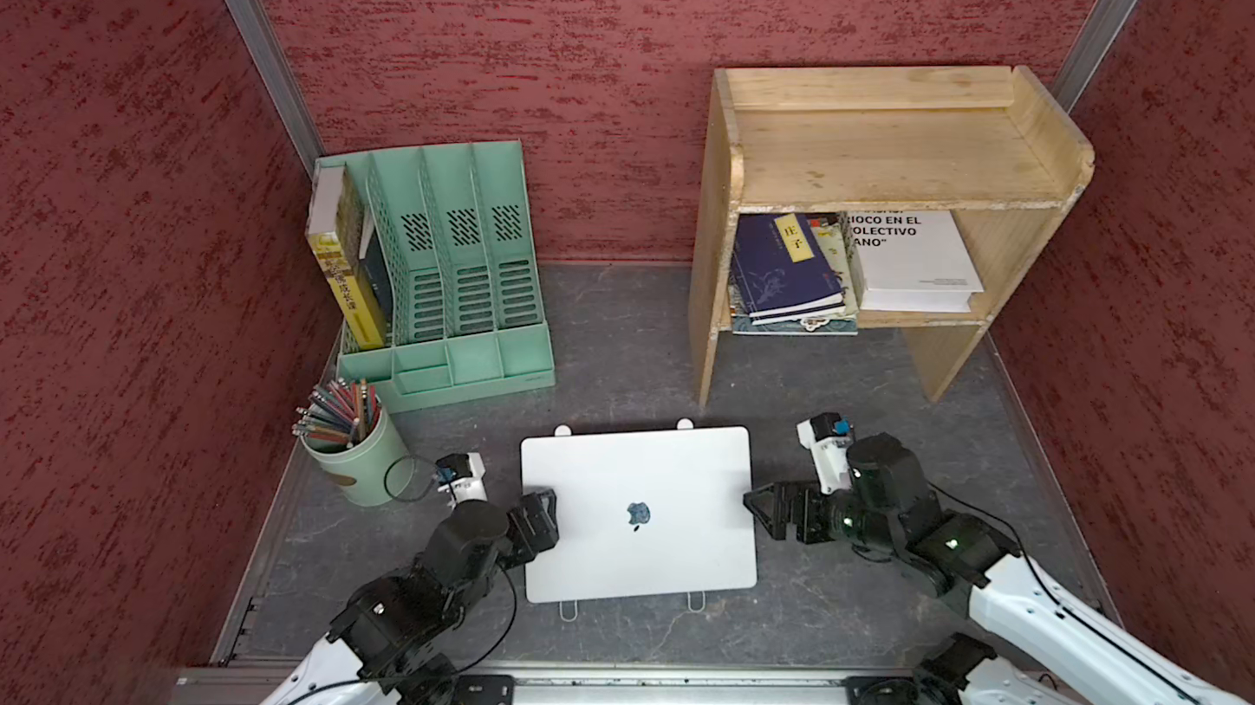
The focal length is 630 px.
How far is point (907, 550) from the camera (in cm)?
61.7
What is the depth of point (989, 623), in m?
0.547
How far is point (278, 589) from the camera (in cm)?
84.9
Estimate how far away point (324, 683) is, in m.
0.520
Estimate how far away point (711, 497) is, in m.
0.833
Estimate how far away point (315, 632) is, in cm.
81.3
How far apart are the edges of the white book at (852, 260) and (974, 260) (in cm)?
17.2
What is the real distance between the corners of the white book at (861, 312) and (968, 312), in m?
0.149
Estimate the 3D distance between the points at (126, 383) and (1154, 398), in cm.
124.2
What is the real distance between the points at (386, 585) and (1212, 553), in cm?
92.2
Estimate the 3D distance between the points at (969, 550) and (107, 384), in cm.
88.3
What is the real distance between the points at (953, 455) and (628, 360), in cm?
54.1
